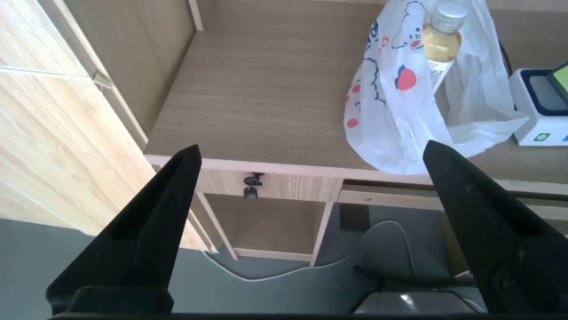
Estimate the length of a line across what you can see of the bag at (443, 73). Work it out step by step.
Actual size: about 24.8 cm
Opposite edges: (344, 110), (501, 52)
Size in pixels = sqrt((501 - 344)^2 + (110 - 52)^2) = 167 px
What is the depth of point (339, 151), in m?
0.443
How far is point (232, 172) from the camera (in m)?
0.475
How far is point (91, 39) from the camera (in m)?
0.355
